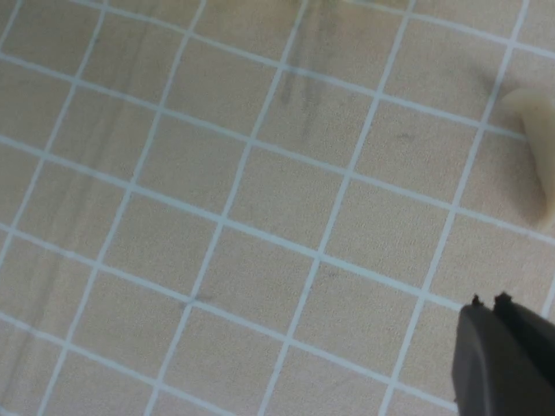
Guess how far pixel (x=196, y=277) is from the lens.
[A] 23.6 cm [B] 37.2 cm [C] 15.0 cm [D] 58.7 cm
[A] 23.6 cm
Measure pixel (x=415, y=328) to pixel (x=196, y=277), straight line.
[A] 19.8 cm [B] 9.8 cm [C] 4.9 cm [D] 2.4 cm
[B] 9.8 cm
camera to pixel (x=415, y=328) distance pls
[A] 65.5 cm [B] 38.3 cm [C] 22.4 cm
[C] 22.4 cm
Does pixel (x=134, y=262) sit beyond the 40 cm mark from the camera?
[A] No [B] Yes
[A] No
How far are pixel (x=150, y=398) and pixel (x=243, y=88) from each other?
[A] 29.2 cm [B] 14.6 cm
[B] 14.6 cm
